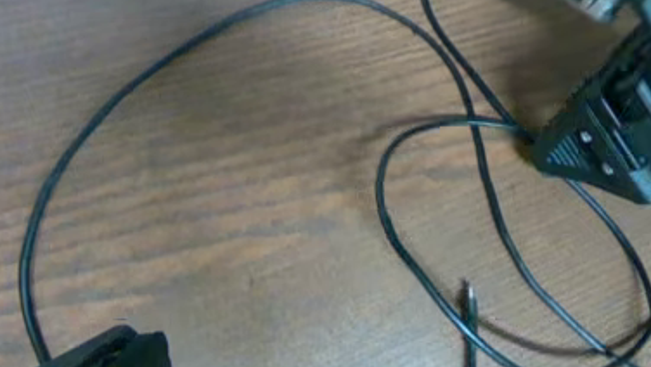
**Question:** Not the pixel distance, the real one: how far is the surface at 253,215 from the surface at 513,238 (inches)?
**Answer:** Somewhere around 6.2 in.

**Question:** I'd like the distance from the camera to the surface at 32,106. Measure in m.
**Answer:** Maybe 0.343 m.

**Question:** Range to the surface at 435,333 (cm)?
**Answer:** Roughly 32.0 cm.

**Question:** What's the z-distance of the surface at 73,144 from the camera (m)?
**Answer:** 0.337 m from the camera.

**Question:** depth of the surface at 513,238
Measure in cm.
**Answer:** Maybe 33.6 cm.

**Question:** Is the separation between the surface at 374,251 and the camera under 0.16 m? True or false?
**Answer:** False

